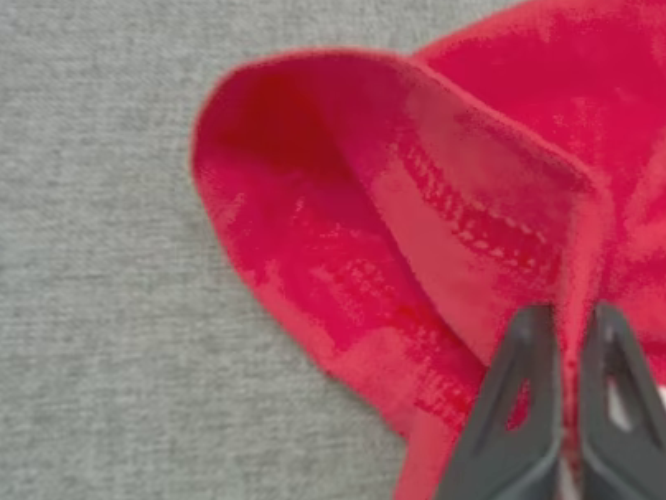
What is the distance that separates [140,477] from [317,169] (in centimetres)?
5.5

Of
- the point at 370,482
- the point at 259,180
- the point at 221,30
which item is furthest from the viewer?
the point at 221,30

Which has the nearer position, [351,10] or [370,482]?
[370,482]

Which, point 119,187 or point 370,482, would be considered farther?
point 119,187

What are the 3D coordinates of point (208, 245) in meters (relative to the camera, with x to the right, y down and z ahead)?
(-0.019, -0.001, 0.140)

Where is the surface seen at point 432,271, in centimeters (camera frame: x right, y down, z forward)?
(1.6, 0.3, 12.6)

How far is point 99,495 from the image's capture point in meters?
0.121

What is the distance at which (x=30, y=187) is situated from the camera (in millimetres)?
149

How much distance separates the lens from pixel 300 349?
12.9cm

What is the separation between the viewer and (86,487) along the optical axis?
122 millimetres

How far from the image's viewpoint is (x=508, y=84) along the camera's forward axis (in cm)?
13.7

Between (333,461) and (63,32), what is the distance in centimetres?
9.9

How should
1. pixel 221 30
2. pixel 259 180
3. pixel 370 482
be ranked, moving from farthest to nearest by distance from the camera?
pixel 221 30
pixel 259 180
pixel 370 482

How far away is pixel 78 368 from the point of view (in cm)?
13.1

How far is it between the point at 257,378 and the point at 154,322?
0.74 inches

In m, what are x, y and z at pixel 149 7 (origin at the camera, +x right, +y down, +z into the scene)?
(-0.034, -0.047, 0.170)

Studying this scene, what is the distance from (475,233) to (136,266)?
55 millimetres

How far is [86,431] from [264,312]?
30 mm

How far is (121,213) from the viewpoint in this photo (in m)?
0.145

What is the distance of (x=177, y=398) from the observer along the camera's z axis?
127 millimetres

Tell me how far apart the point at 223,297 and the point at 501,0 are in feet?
0.277

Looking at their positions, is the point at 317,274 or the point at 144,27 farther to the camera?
the point at 144,27

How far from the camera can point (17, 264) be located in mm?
141
